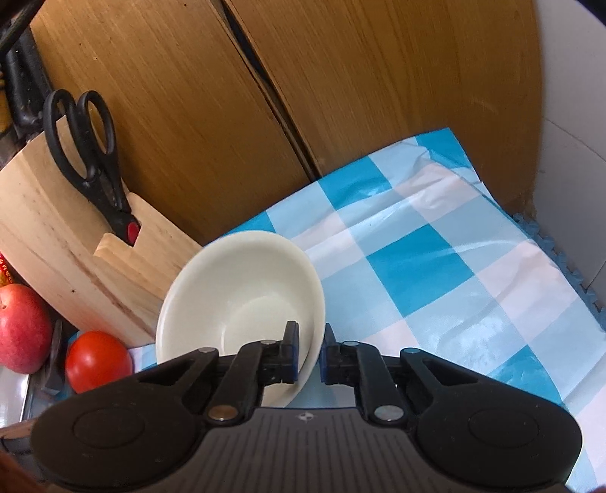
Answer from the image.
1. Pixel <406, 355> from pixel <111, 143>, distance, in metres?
0.218 metres
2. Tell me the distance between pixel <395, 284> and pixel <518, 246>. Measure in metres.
0.093 metres
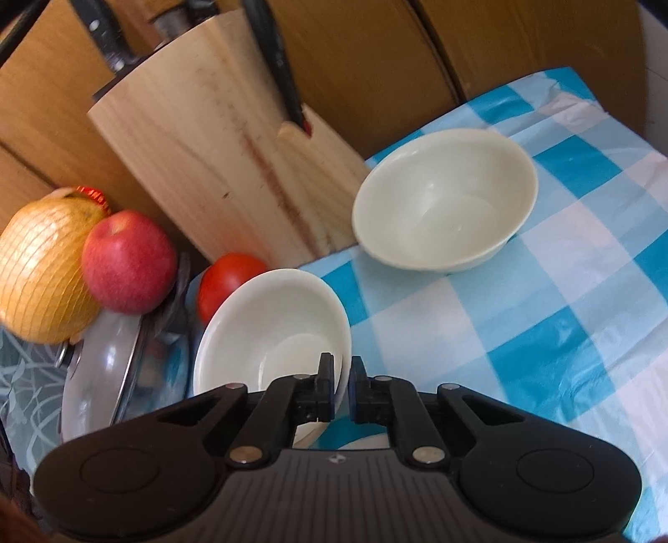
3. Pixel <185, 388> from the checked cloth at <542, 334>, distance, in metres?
0.295 metres
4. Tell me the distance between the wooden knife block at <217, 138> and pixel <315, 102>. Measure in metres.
0.118 metres
